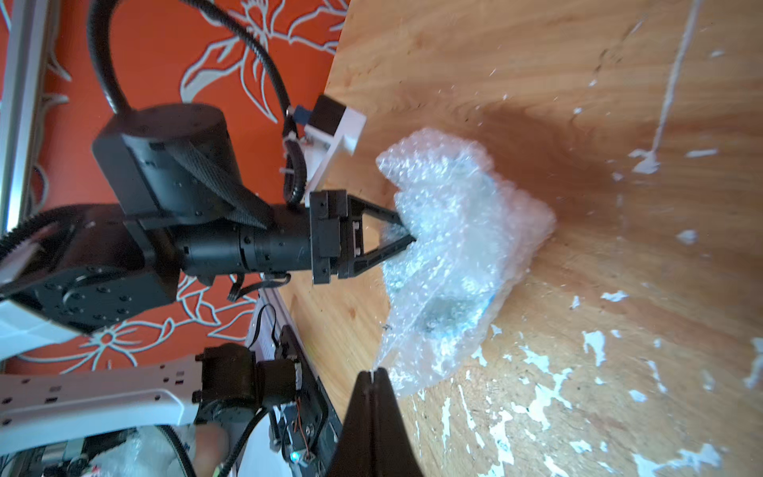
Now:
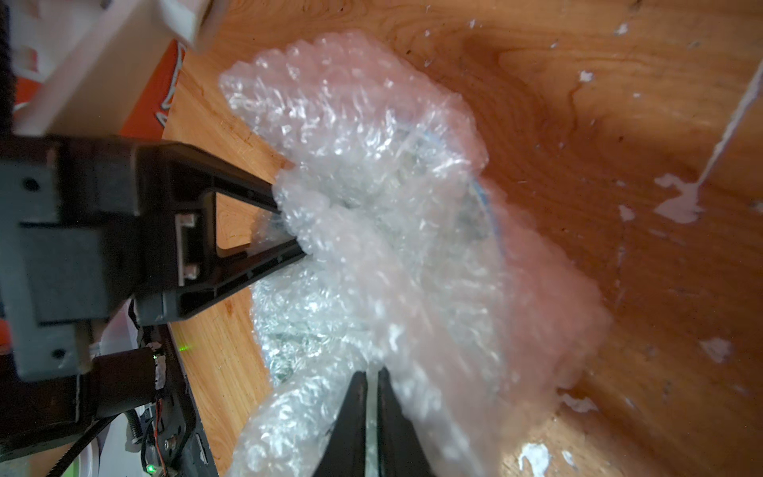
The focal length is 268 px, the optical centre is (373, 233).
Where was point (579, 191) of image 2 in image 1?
[587, 171]
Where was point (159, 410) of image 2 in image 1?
[298, 406]
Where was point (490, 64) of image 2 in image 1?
[520, 116]
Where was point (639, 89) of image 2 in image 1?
[609, 110]
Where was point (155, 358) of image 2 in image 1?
[295, 365]
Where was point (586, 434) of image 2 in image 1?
[623, 313]
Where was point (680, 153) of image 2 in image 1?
[639, 137]
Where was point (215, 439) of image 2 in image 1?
hidden
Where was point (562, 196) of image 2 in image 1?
[578, 177]
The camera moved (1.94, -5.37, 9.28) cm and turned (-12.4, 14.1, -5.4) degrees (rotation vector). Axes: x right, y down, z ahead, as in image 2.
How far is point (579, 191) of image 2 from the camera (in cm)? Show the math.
Same point in image 1: (587, 171)
Lens distortion: small
Without the rotation = (587, 171) rotated by (12.4, -14.1, 5.4) degrees = (511, 137)
Parallax in x = 511 − 579 = -68 px
Pixels from centre = 511 − 373 = 138 px
Depth = (focal length × move right − pixels from centre × move ahead) / parallax = (268 × 1.94 − 138 × 9.28) / (-68) = (519.92 − 1280.64) / (-68) = -760.72 / (-68) = 11.2 cm
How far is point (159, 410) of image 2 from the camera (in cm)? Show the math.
Same point in image 1: (298, 406)
Lens distortion: small, but non-square pixels can throw off triangulation
Depth ≈ 32.3 cm
